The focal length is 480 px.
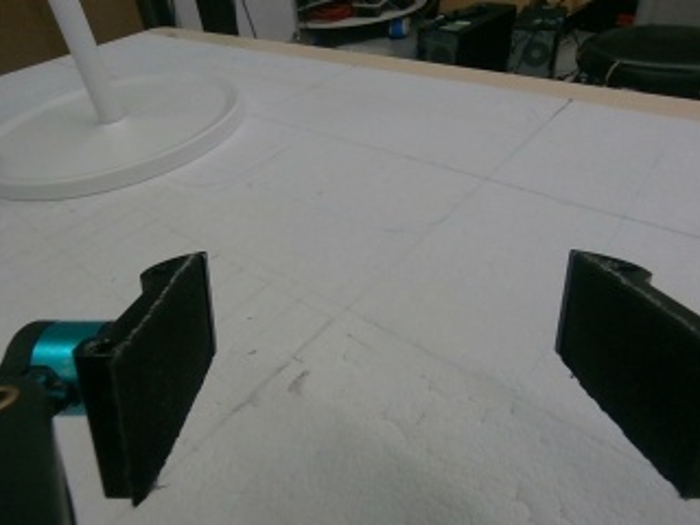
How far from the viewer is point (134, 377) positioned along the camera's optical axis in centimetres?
6.9

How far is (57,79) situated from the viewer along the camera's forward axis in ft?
1.691

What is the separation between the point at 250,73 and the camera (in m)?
0.460

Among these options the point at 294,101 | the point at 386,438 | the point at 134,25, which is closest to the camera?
the point at 386,438

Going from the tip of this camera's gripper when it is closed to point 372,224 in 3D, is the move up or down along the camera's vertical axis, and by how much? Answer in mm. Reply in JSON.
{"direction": "up", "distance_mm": 28}

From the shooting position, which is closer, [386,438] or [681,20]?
[386,438]

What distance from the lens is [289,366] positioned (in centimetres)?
17.6

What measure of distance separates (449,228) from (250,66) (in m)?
0.338

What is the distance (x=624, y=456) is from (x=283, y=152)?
252mm

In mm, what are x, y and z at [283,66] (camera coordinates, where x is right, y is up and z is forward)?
(-66, 193, 466)

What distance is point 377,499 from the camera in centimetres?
13.5

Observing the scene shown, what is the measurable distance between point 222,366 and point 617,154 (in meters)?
0.246

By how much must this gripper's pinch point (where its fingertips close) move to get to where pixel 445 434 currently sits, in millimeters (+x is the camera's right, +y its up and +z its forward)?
(24, -45, 37)

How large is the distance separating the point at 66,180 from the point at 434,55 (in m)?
1.539

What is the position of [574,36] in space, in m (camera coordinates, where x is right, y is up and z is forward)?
(0.865, 0.875, 1.852)

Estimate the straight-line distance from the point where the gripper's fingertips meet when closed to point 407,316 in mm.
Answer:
81

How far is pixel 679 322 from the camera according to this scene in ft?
0.234

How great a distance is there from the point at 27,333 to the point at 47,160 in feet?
0.990

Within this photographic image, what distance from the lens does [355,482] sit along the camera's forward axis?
0.140 m

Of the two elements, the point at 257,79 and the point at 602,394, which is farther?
the point at 257,79

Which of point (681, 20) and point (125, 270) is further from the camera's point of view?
point (681, 20)

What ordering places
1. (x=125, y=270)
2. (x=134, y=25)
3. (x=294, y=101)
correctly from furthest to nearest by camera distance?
1. (x=134, y=25)
2. (x=294, y=101)
3. (x=125, y=270)

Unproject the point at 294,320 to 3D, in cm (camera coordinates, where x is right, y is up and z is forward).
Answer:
(-2.3, -2.4, 19.4)

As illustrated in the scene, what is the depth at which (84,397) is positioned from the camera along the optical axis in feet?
0.214

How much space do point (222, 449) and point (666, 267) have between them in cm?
18.8

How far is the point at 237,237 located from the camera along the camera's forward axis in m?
0.244

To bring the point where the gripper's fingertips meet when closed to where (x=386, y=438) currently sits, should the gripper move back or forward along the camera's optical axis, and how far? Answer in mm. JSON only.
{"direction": "forward", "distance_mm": 38}
